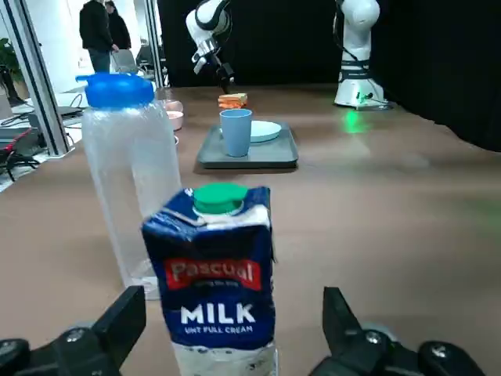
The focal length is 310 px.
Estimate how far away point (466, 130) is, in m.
0.906
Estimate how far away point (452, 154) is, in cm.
76.8
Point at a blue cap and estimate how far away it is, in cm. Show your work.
Location: (117, 90)
Endpoints: (114, 108), (115, 73)
Apparent size = √((115 − 114)² + (108 − 73)²) = 35 px
True size ≈ 3.3 cm
Depth = focal length × true size ÷ apparent size = 310 × 3.3 ÷ 35 = 29.2 cm
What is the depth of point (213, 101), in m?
1.442
